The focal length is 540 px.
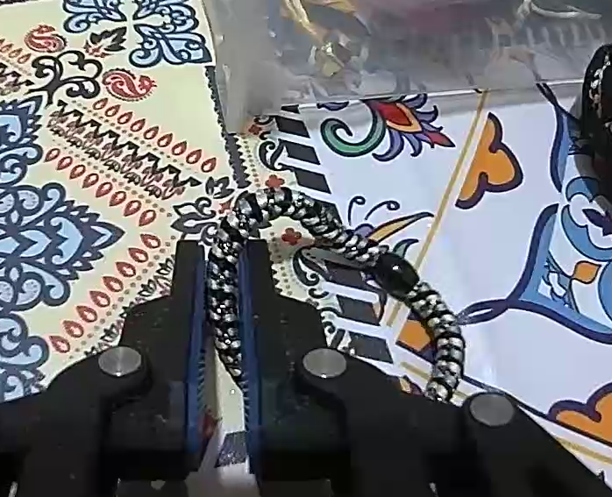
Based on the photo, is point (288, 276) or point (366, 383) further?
point (288, 276)

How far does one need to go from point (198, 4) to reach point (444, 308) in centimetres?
13.9

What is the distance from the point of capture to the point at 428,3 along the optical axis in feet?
0.443

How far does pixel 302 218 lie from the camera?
14.1 cm

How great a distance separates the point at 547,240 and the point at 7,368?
15.2 cm

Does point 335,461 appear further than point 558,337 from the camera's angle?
No

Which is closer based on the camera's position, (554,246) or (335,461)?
(335,461)

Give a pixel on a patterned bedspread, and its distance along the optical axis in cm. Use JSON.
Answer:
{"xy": [15, 170], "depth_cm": 13.8}

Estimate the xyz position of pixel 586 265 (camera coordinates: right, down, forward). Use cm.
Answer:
(8.7, 1.0, 15.2)

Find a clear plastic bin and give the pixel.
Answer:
(401, 47)

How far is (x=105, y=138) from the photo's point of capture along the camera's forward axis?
0.149 metres

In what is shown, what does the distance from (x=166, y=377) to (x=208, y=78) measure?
114mm

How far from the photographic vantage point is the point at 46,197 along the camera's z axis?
0.446 ft

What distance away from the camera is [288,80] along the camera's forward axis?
0.150 m

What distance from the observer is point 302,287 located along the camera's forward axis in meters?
0.136

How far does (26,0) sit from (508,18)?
17.9 centimetres

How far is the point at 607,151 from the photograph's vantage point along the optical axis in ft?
0.493

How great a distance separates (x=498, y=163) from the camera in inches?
6.58

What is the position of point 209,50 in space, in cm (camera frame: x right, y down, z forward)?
(-3.3, -6.7, 17.3)
